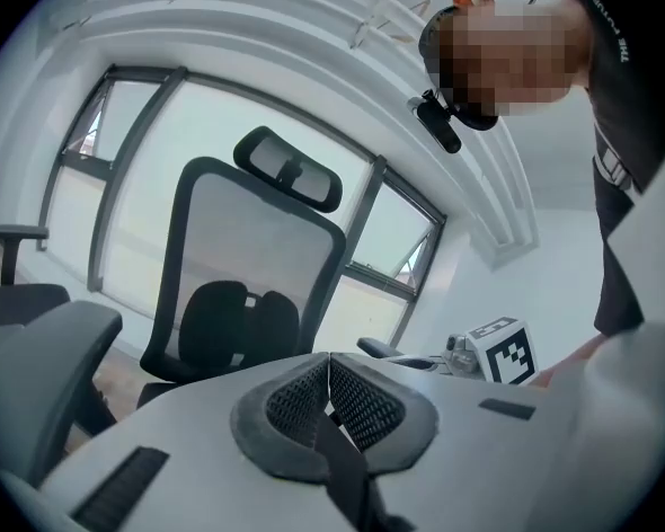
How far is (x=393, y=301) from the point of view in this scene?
149.6 cm

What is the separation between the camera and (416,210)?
150.0cm

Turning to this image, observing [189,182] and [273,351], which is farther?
[273,351]

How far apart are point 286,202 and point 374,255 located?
112.3 cm

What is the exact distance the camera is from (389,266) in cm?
159.3

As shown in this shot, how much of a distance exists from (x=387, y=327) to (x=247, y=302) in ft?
4.564

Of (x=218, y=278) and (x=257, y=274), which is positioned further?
(x=257, y=274)

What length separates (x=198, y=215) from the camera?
13.24 inches

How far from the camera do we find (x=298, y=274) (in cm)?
51.7

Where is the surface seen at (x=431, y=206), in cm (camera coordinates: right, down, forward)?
(93.8, -56.6, 145.3)

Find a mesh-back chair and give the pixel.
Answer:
[254,285]

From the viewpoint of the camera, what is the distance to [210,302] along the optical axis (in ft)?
1.108

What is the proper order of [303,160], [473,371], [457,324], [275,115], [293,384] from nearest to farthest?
[293,384] < [473,371] < [303,160] < [275,115] < [457,324]

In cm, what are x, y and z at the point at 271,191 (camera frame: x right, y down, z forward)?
(-18.2, -22.5, 46.8)

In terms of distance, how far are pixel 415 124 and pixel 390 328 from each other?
168.7 centimetres

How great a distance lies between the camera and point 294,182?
514mm

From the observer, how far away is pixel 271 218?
18.39 inches

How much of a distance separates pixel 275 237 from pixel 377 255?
1.174 m
